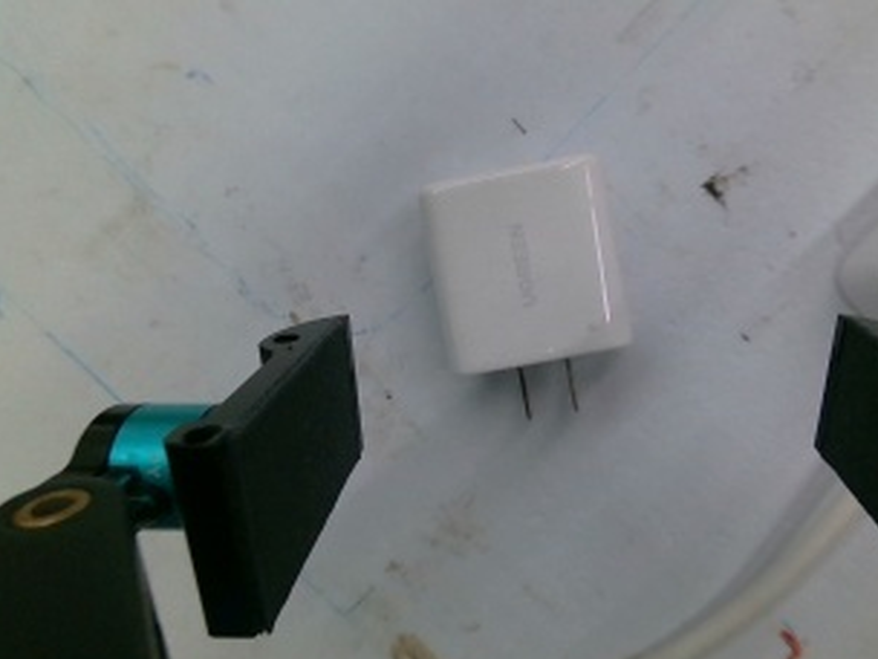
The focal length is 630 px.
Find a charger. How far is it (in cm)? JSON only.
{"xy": [532, 302], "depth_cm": 15.3}
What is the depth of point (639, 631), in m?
0.183
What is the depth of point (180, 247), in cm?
18.3
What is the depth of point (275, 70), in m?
0.180
